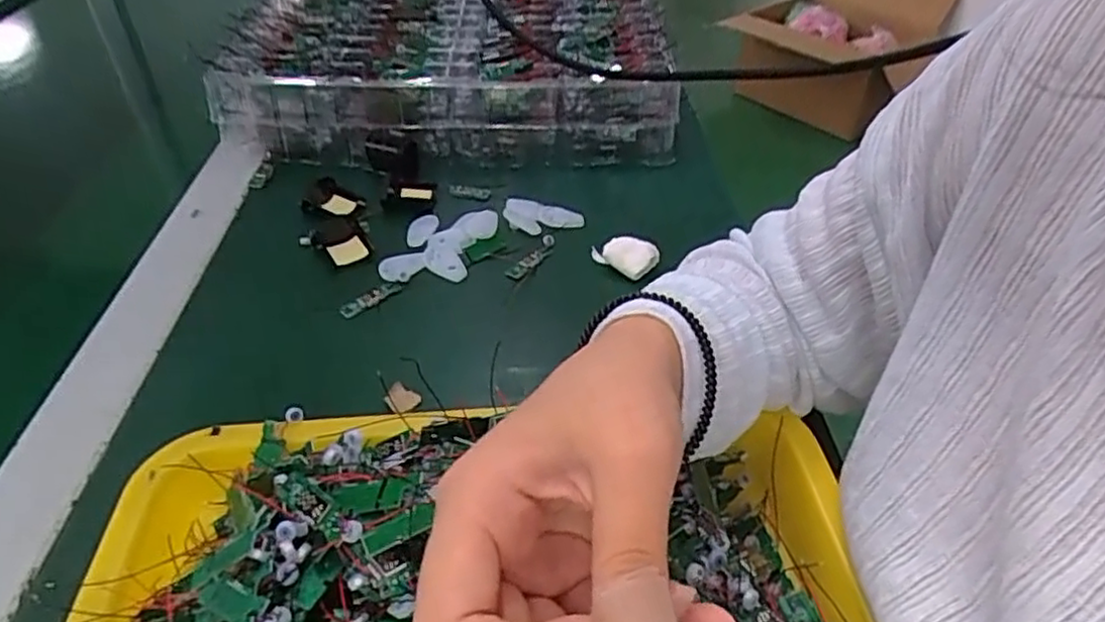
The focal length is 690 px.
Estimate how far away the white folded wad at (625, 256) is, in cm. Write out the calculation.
Edges: (593, 246), (646, 274)
Real size ≈ 4.3 cm
Size in pixels = sqrt((646 - 593)^2 + (274 - 246)^2) = 60 px
Depth = focal length * real size / size in pixels = 690 * 4.3 / 60 = 49.5 cm
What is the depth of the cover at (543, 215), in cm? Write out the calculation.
Edges: (503, 210), (583, 226)
Real size ≈ 6.4 cm
Size in pixels = sqrt((583 - 503)^2 + (226 - 210)^2) = 82 px
Depth = focal length * real size / size in pixels = 690 * 6.4 / 82 = 53.9 cm
